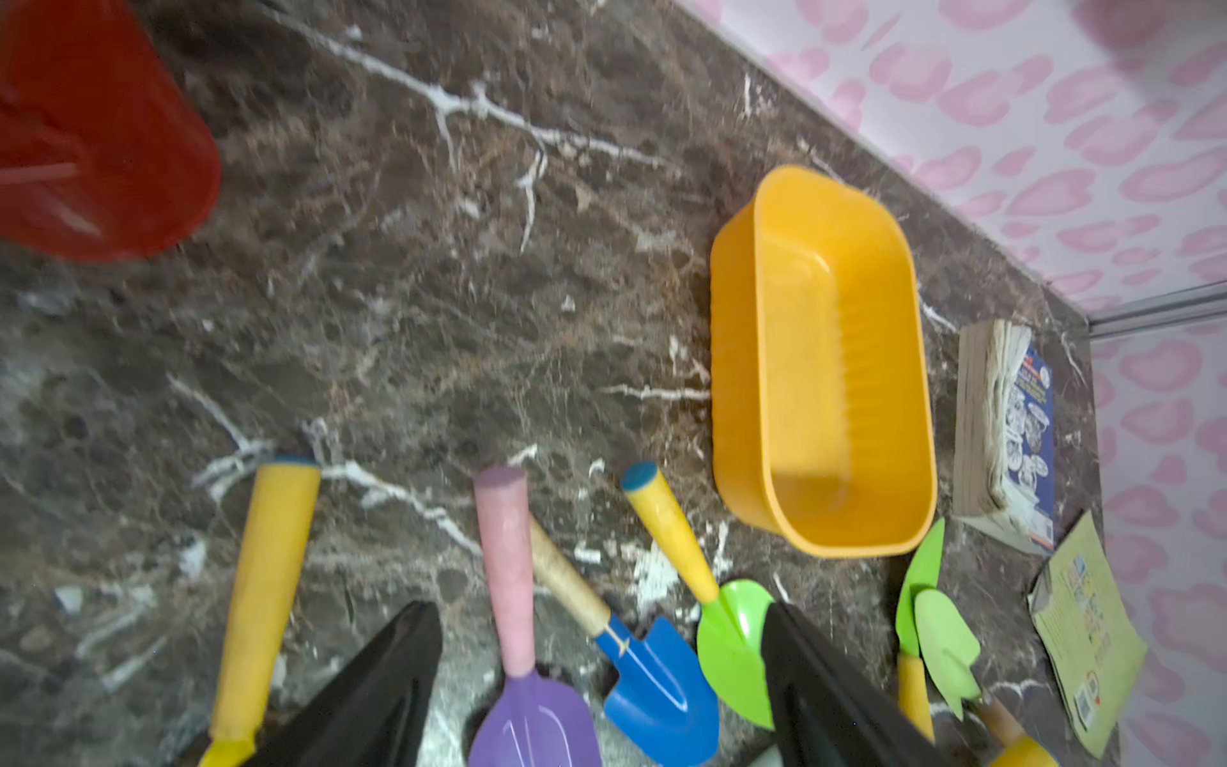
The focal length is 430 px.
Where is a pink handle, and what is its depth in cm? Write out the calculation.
Pixel: (500, 486)
Edge pixels: (486, 574), (532, 570)
Apparent size = sqrt((532 - 486)^2 + (574 - 570)^2) = 46 px
True size: about 2.3 cm
Distance = focal length * true size / apparent size = 430 * 2.3 / 46 = 21.5 cm
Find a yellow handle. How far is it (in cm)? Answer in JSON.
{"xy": [645, 486], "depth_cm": 24.7}
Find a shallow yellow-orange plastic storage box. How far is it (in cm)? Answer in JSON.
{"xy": [820, 385], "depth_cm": 36.7}
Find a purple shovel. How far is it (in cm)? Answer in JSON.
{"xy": [539, 730], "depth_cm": 23.1}
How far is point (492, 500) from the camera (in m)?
0.21
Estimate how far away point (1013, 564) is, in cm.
45.1
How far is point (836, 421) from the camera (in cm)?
36.4
